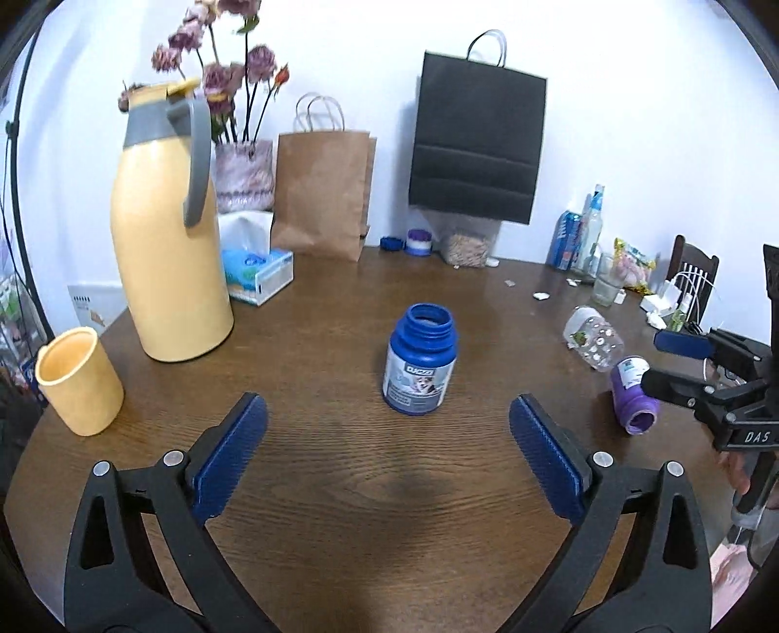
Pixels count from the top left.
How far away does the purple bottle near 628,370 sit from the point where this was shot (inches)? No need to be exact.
~10 inches
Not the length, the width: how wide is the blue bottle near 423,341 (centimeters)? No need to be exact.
~6 centimeters
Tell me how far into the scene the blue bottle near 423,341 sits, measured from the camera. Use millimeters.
~245 millimeters
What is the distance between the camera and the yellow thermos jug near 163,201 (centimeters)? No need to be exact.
~21 centimeters
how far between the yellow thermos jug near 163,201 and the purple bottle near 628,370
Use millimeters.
~528 millimeters
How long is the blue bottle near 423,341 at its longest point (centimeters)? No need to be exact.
~11 centimeters
